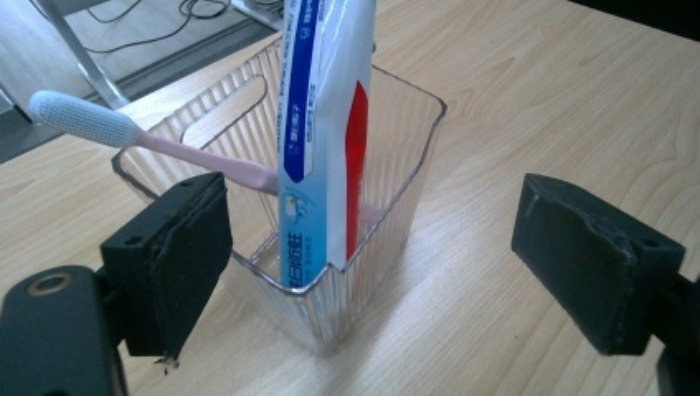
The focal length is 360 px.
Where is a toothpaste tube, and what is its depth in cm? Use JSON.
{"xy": [329, 25], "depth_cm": 14.3}
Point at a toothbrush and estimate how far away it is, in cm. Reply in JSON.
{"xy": [81, 119], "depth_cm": 11.4}
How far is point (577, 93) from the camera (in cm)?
32.3
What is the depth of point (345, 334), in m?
0.20
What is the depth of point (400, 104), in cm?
17.6
